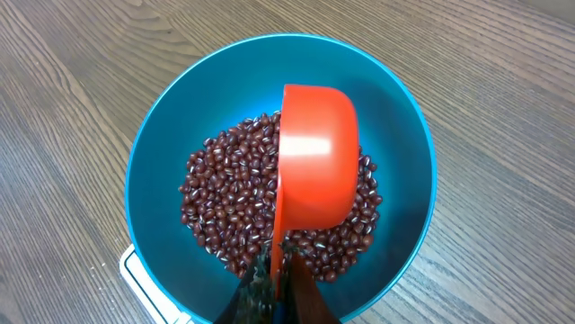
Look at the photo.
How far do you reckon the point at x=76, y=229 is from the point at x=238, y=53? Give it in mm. approximately 228mm
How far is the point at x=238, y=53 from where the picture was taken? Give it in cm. approximately 18.8cm
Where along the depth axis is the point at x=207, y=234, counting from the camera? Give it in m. approximately 0.189m
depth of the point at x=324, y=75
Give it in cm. approximately 19.6cm
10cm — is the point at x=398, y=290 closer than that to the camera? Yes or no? no
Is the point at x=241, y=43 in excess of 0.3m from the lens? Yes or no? no
